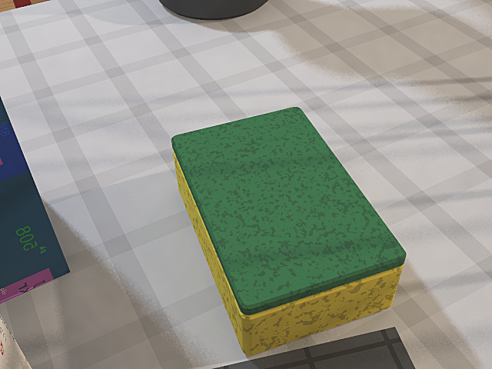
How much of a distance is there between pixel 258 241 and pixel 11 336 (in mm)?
104

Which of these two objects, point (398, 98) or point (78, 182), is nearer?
point (78, 182)

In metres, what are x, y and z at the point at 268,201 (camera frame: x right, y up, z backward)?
(0.010, -0.007, -0.236)

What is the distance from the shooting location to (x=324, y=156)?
0.256 meters

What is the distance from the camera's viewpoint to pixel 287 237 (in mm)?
222

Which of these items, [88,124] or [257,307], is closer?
[257,307]

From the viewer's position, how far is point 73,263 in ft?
0.854

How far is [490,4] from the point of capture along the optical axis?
0.435 meters

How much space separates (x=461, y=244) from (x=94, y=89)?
241mm

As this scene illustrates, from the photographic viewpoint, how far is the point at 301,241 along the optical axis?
0.220 metres

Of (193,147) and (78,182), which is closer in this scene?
(193,147)

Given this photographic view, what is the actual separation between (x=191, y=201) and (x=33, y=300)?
0.270ft

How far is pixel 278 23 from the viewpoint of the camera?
1.377 feet

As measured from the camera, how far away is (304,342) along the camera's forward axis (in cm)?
22.8

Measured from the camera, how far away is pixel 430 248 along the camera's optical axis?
26.2cm

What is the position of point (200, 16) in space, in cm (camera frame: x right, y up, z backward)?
(-3.5, 12.7, -42.0)

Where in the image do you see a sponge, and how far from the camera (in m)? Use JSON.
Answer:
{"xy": [284, 229], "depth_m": 0.225}

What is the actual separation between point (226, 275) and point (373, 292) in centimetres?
6.0
